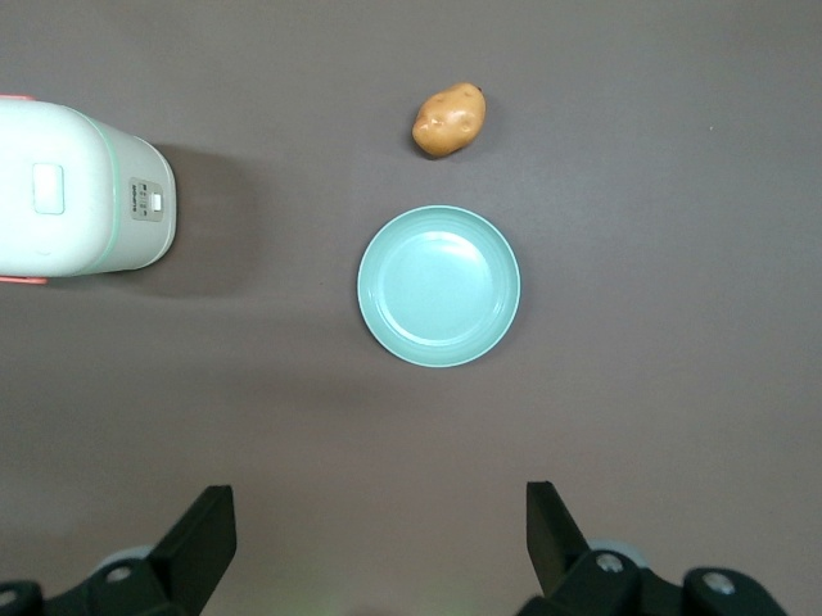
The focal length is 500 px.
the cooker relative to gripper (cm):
left by 30 / up by 12 / forward by 31
